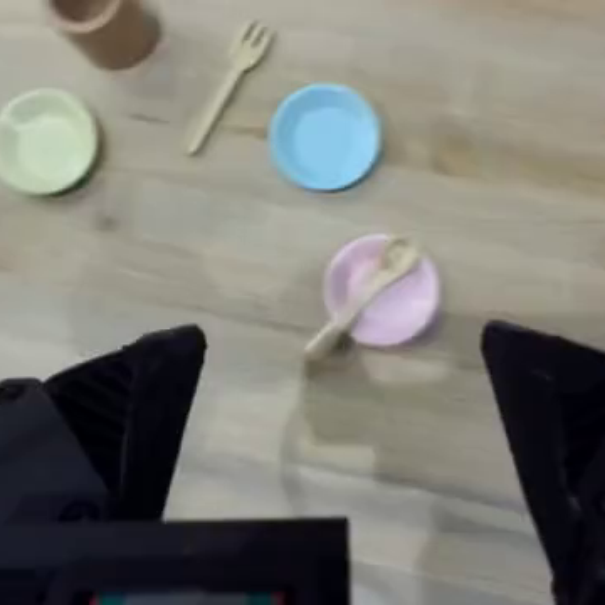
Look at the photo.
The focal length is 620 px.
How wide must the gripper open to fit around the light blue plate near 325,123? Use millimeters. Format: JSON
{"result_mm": 80}
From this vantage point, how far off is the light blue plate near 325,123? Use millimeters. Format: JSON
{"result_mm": 447}
